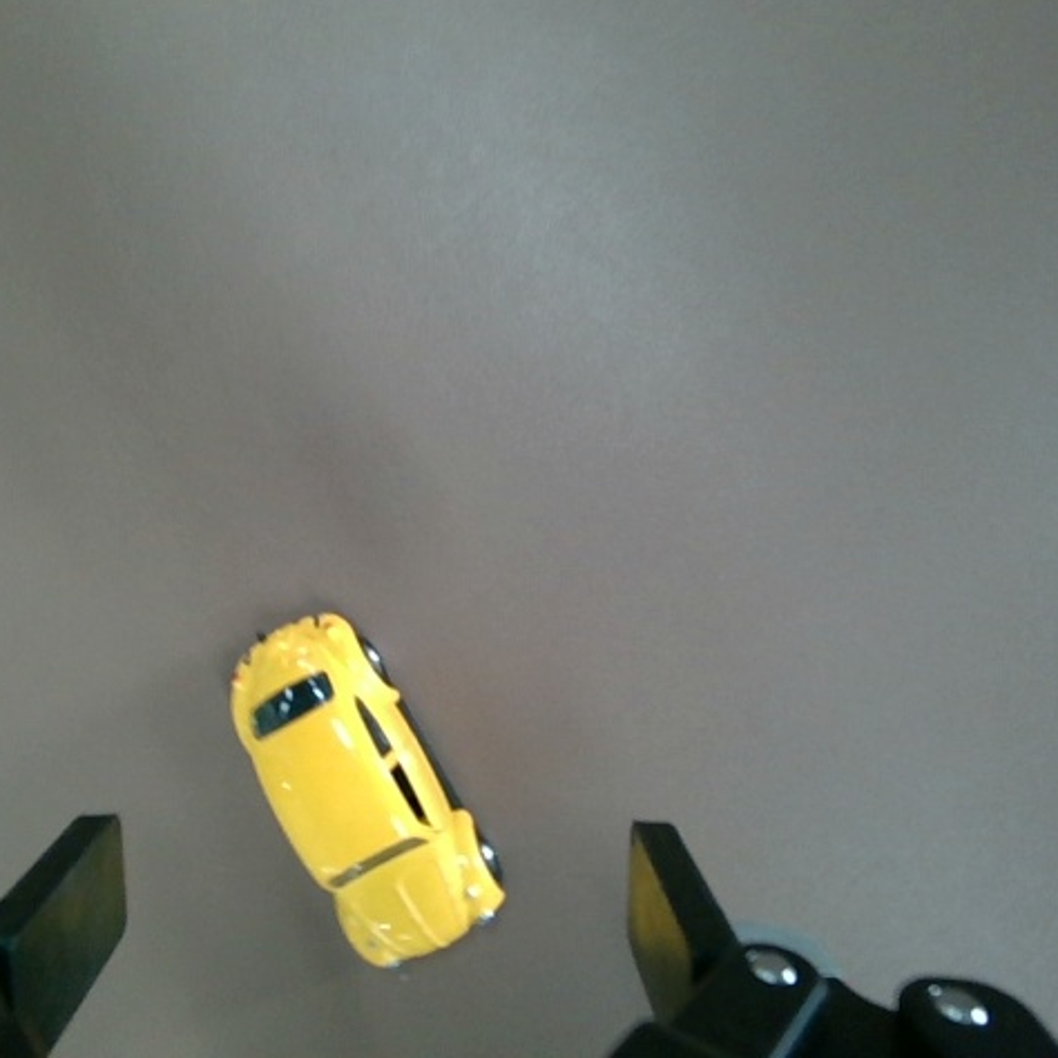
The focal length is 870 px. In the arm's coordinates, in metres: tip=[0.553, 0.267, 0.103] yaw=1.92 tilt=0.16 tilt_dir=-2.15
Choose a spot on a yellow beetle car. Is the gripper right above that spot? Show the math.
Yellow beetle car: at (373, 818)
Going straight down, the gripper lands at: (436, 717)
Error right in the picture ≈ -0.015 m
Error up in the picture ≈ -0.020 m
Picture right, in the arm's axes = (cos(yaw), sin(yaw)) = (cos(1.92), sin(1.92)) = (-0.342, 0.940)
Picture up, in the arm's axes = (-sin(yaw), cos(yaw)) = (-0.940, -0.342)
Move = error right · picture right + error up · picture up = -0.015 · (-0.342, 0.940) + (-0.020) · (-0.940, -0.342) = (0.024, -0.007) m
Goal = tip + move = (0.553, 0.267) + (0.024, -0.007) = (0.577, 0.260) m
Distance to move = √(0.024² + (-0.007)²) = 0.025 m
Lined up (within 0.02 m)? 0.025 ≥ 0.02, so no
